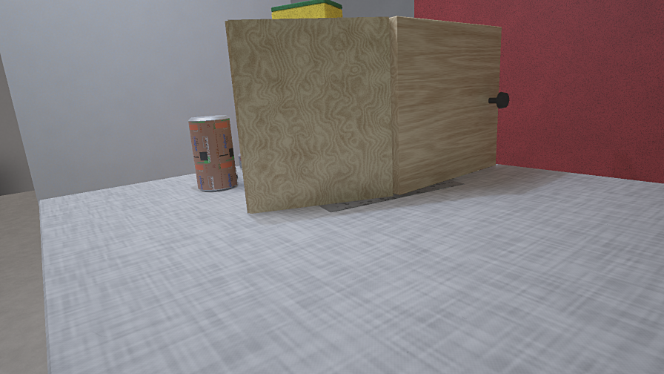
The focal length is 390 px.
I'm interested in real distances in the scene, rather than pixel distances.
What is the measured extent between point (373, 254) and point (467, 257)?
83 millimetres

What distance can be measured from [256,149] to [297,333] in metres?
0.290

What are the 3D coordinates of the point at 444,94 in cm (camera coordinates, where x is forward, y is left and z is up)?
(57.4, -16.7, 13.7)

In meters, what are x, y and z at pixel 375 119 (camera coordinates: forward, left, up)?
(0.520, -0.058, 0.090)

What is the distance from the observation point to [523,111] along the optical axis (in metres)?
0.943

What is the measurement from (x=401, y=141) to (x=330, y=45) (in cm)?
15.7

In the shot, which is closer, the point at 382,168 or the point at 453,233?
the point at 453,233

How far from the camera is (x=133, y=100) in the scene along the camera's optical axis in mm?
963

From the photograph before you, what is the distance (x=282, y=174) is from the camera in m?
0.507

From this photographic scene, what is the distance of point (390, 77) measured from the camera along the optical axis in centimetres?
51.2

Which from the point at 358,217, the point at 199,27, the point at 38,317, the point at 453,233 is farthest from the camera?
the point at 38,317

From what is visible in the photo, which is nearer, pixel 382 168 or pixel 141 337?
pixel 141 337

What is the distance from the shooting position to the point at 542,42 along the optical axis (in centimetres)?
87.8

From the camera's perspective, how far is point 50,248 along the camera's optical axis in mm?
430

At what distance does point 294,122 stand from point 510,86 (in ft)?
2.274

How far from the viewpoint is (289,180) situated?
1.675 ft

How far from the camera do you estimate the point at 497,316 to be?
25.6cm

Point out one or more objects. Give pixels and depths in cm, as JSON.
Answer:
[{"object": "can", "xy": [213, 153], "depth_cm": 62.3}]
